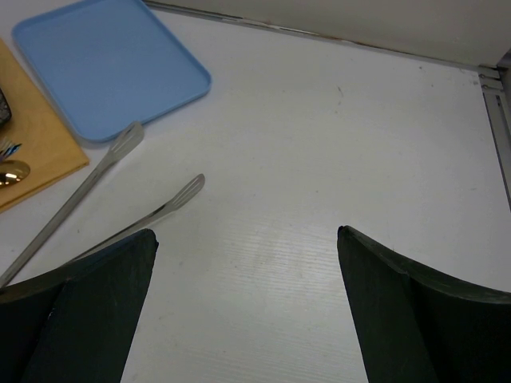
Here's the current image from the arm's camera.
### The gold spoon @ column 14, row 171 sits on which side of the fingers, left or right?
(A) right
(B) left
(B) left

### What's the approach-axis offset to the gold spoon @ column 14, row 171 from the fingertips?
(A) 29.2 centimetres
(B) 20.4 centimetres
(B) 20.4 centimetres

